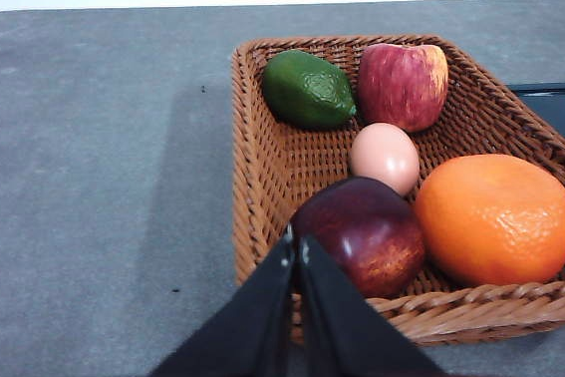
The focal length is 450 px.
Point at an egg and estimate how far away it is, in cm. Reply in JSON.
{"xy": [385, 157], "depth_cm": 28.1}
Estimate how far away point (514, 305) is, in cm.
17.1
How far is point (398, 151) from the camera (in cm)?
28.4
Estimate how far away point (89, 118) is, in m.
0.41
